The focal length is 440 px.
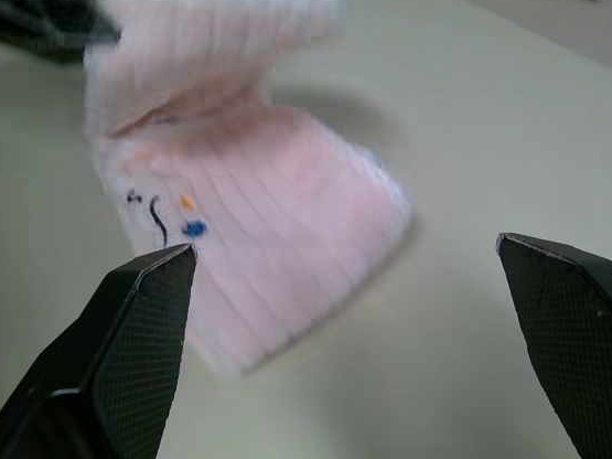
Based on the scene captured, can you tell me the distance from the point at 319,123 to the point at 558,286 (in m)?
0.23

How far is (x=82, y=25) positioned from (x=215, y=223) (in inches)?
4.38

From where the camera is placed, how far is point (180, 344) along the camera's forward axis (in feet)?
0.29

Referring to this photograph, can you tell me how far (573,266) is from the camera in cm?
7.4

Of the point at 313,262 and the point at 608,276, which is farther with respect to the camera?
the point at 313,262

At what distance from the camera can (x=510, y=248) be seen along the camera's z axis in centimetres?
9.7

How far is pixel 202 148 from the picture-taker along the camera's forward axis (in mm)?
273

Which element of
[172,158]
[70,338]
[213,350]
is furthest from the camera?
[172,158]

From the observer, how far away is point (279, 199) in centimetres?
25.0

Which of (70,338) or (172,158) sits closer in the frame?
(70,338)

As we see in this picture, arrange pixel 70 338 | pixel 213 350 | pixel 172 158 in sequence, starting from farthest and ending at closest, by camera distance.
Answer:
pixel 172 158 → pixel 213 350 → pixel 70 338

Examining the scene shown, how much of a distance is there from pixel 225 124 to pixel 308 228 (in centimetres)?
10.0

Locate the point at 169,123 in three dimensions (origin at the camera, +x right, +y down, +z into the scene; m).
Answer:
(-0.088, -0.069, 0.282)

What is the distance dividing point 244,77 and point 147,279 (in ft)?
0.74

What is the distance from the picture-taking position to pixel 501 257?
0.334 feet

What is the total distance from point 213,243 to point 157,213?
0.04 meters

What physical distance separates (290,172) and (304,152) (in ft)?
0.06

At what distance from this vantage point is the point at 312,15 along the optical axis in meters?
0.23

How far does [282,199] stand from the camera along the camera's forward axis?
0.821ft

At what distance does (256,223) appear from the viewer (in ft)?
0.78

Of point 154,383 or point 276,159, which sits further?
point 276,159

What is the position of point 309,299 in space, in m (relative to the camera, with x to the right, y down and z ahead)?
(0.002, 0.034, 0.214)

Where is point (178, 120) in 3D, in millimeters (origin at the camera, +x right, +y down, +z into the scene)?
(-83, -71, 283)
